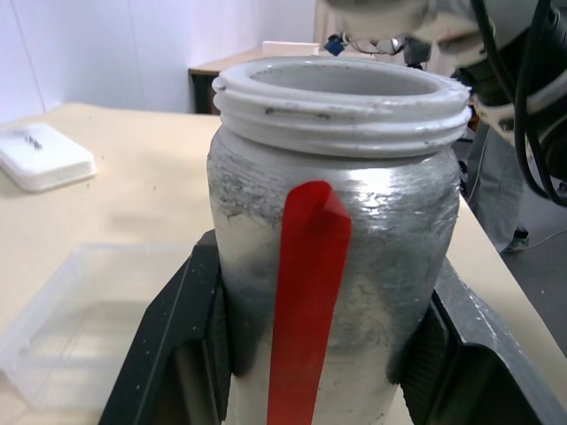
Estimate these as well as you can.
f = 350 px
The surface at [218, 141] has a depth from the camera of 2.5 inches.
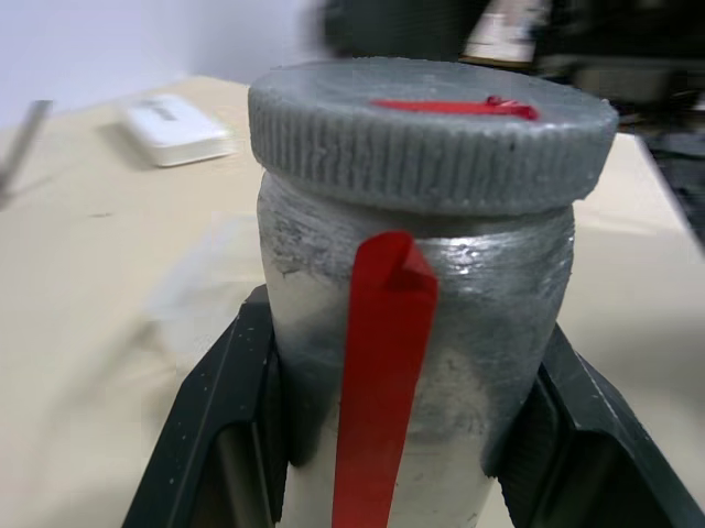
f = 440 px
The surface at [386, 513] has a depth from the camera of 2.7 inches.
